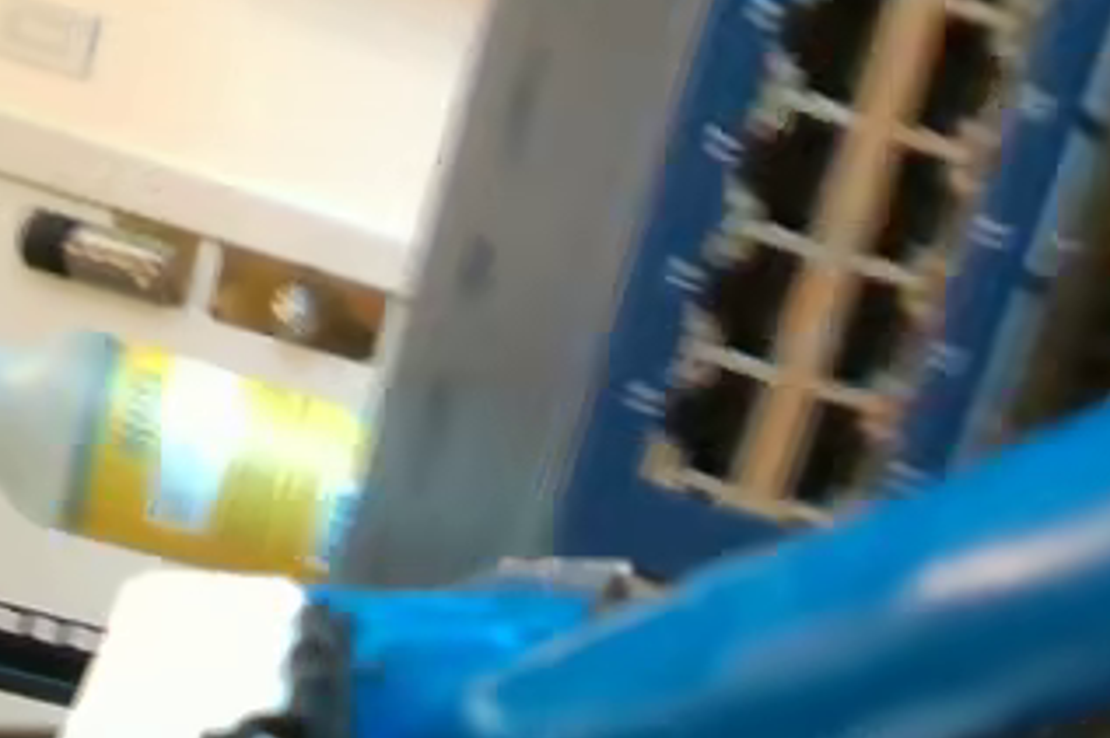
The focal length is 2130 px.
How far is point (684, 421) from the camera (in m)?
0.239
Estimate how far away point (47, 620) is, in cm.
92.2
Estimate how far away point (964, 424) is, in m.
0.241
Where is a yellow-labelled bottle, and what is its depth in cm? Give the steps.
Pixel: (166, 442)
Edges: (48, 527), (103, 332)
Size in the image = sqrt((103 - 48)^2 + (527 - 332)^2) = 203 px
Actual size: about 6.8 cm
Distance from the camera = focal length * actual size / size in the image = 2130 * 6.8 / 203 = 71.3 cm
